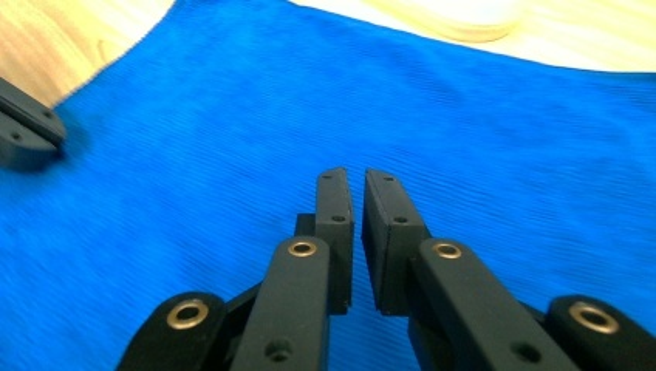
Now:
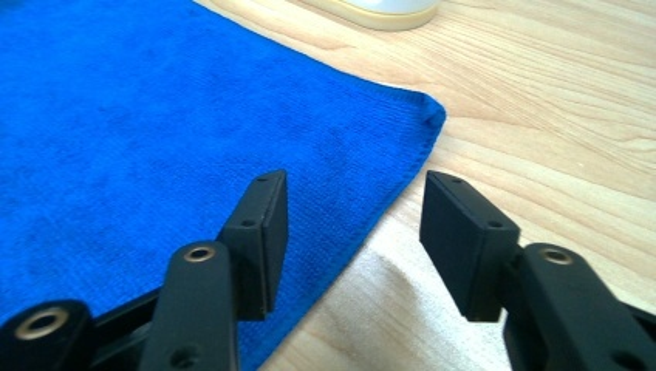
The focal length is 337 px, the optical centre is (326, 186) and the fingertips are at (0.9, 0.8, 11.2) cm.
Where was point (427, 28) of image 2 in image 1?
[508, 40]
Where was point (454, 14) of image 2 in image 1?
[536, 27]
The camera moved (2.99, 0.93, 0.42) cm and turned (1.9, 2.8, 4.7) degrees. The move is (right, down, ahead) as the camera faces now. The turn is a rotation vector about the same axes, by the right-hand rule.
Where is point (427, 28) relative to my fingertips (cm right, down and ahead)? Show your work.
In image 1: (508, 40)
Lens distortion: small
Corrected for the turn = (508, 40) rotated by (-1.9, -2.8, -4.7) degrees = (473, 43)
Disparity in x = 473 − 427 = 46 px
Pixels from centre = 473 − 326 = 147 px
Depth = (focal length × move right − pixels from centre × move ahead) ÷ disparity = (337 × 2.99 − 147 × 0.42) ÷ 46 = (1007.63 − 61.74) ÷ 46 = 945.89 ÷ 46 = 20.6 cm
Right of the camera = (x − centre x) × depth ÷ focal length = (427 − 326) × 20.6 ÷ 337 = 6.2 cm
Down from the camera = (y − centre y) × depth ÷ focal length = (28 − 186) × 20.6 ÷ 337 = -9.7 cm
From the fingertips = (right, down, depth) − fingertips = (6.2, -9.7, 20.6) − (0.9, 0.8, 11.2) = (5.3, -10.5, 9.4) cm
Between the fingers? no
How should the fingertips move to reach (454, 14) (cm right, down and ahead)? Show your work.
In image 1: (536, 27)
Lens distortion: small
Corrected for the turn = (536, 27) rotated by (-1.9, -2.8, -4.7) degrees = (498, 29)
Disparity in x = 498 − 454 = 44 px
Pixels from centre = 498 − 326 = 172 px
Depth = (focal length × move right − pixels from centre × move ahead) ÷ disparity = (337 × 2.99 − 172 × 0.42) ÷ 44 = (1007.63 − 72.24) ÷ 44 = 935.39 ÷ 44 = 21.3 cm
Right of the camera = (x − centre x) × depth ÷ focal length = (454 − 326) × 21.3 ÷ 337 = 8.1 cm
Down from the camera = (y − centre y) × depth ÷ focal length = (14 − 186) × 21.3 ÷ 337 = -10.9 cm
From the fingertips = (right, down, depth) − fingertips = (8.1, -10.9, 21.3) − (0.9, 0.8, 11.2) = (7.2, -11.7, 10.1) cm
Between the fingers? no
